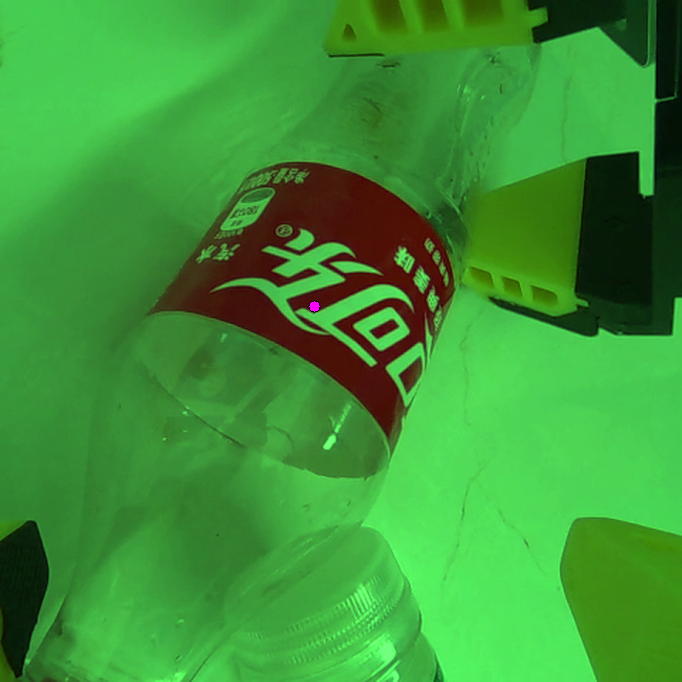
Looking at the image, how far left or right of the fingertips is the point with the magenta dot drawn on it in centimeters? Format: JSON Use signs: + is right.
{"right_cm": 0.2}
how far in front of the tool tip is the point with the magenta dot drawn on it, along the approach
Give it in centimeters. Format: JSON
{"result_cm": 2.8}
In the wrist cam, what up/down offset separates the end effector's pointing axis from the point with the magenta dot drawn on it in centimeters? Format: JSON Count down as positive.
{"down_cm": -3.2}
